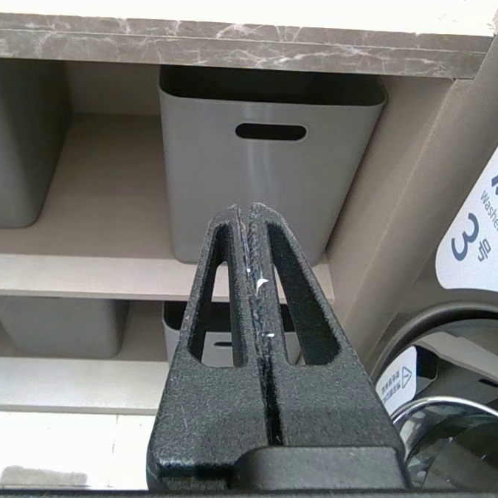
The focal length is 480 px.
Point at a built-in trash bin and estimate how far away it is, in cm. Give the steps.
Location: (265, 128)
Endpoints: (166, 164), (358, 165)
Apparent size = sqrt((358 - 166)^2 + (165 - 164)^2) = 192 px
True size ≈ 23.1 cm
Depth = focal length * true size / apparent size = 480 * 23.1 / 192 = 57.8 cm
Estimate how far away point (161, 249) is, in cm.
75.9
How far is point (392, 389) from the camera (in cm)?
48.5
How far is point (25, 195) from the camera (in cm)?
72.8
